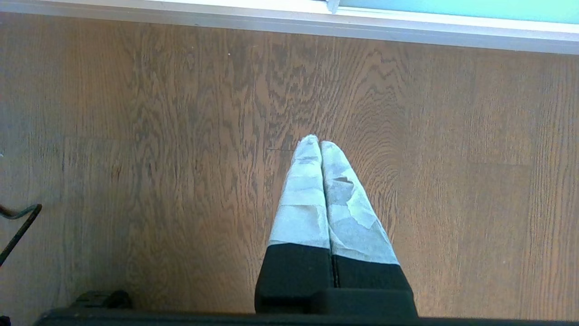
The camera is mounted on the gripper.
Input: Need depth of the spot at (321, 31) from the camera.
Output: about 21 in
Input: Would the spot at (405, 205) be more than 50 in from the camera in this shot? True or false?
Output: false
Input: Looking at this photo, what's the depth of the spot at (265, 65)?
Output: about 21 in
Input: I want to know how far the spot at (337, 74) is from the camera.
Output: about 21 in
